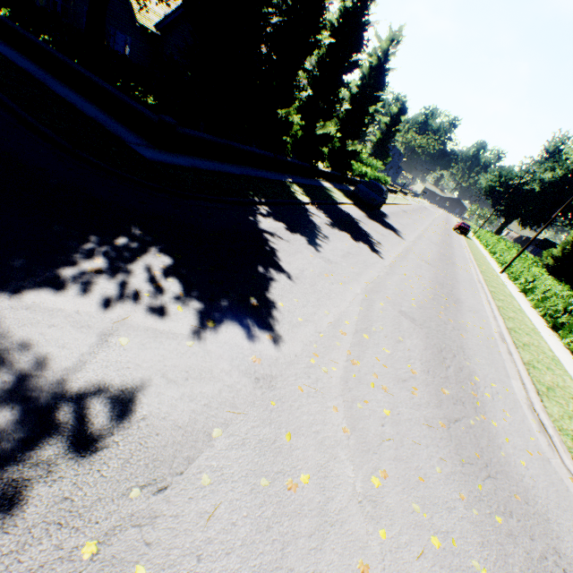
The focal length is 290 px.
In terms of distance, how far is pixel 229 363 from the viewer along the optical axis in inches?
136

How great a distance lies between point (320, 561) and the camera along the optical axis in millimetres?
2256

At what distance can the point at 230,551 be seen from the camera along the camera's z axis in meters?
2.07

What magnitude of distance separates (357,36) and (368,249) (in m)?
13.0

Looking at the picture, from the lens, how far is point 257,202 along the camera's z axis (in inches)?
365

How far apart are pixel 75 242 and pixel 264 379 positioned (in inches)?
127

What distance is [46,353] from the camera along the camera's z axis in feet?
8.57

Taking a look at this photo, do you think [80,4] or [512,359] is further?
[80,4]

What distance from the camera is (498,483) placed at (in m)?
3.83

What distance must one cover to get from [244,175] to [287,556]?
36.9 feet

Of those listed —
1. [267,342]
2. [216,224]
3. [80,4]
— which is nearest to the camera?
[267,342]

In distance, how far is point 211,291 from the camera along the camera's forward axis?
445cm

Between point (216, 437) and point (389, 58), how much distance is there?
27293mm

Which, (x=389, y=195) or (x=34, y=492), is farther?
(x=389, y=195)

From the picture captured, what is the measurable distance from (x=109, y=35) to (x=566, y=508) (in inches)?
1262

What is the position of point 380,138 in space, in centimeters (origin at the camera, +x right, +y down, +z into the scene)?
(2022, -3173, 6134)

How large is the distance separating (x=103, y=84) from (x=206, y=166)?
4.50 metres

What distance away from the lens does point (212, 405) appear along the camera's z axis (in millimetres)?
2930

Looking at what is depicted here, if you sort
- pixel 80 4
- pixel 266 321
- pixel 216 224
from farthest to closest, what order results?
pixel 80 4 > pixel 216 224 > pixel 266 321

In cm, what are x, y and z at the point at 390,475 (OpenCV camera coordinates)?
(116, 210, 318)

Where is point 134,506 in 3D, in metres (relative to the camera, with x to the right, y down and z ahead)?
(-1.08, 1.57, 2.04)

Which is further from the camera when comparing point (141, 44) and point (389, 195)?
point (389, 195)

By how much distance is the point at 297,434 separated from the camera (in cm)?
309
